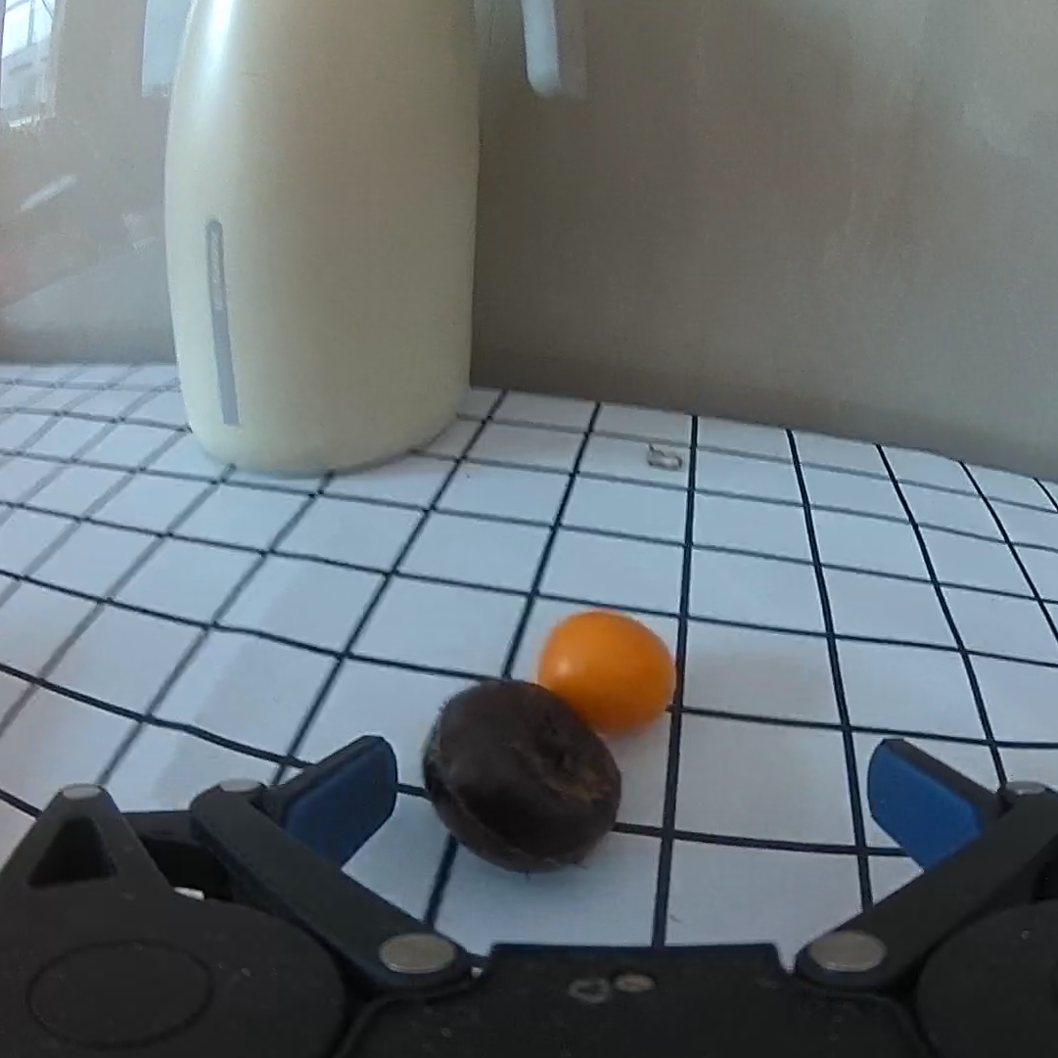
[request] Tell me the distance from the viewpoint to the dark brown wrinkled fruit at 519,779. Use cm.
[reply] 13.4 centimetres
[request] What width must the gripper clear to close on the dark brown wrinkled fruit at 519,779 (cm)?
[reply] 4.1 centimetres
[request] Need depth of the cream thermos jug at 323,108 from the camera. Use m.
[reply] 0.192 metres
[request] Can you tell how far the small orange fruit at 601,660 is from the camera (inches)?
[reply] 6.6 inches
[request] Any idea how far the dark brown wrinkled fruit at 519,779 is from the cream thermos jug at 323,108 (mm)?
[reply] 219 millimetres
